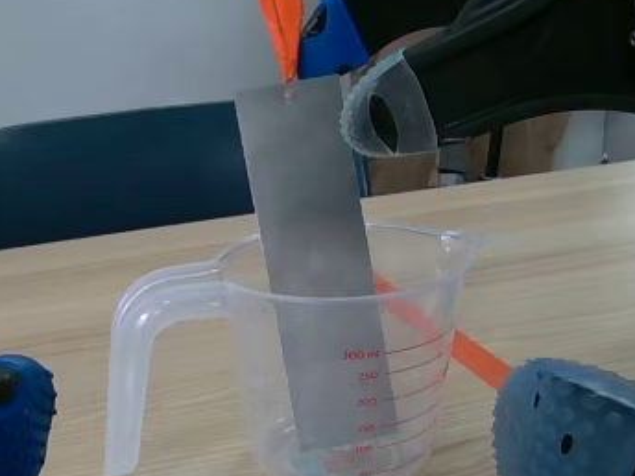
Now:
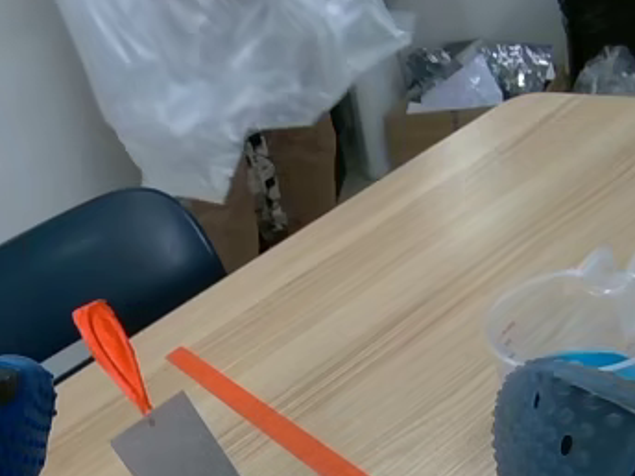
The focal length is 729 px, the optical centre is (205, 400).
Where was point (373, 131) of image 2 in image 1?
hidden
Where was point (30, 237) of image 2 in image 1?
[195, 107]
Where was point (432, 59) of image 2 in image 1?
hidden
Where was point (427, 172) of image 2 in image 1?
[626, 174]
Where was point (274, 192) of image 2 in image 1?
hidden
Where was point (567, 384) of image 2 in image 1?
on the gripper
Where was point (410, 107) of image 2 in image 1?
hidden
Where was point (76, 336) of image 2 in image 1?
hidden
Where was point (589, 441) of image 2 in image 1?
on the gripper
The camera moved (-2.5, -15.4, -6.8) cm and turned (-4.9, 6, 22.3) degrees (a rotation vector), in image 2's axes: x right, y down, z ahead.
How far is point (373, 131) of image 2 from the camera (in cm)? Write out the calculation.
In image 1: hidden, so can't triangulate
Depth by eye ≈ 230.7 cm
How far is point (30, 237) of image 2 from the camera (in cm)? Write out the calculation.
In image 1: (195, 107)
Lens distortion: small
With the camera's turn undone = (195, 107) rotated by (4.9, -6, -22.3) degrees = (-11, 71)
Disparity in y = 71 − 237 = -166 px
Pixels from centre = 71 − 400 = -329 px
Depth = (focal length × move down − pixels from centre × move ahead) ÷ disparity = (729 × (-15.4) − (-329) × (-6.8)) ÷ (-166) = (-11226.6 − 2237.2) ÷ (-166) = -13463.8 ÷ (-166) = 81.1 cm
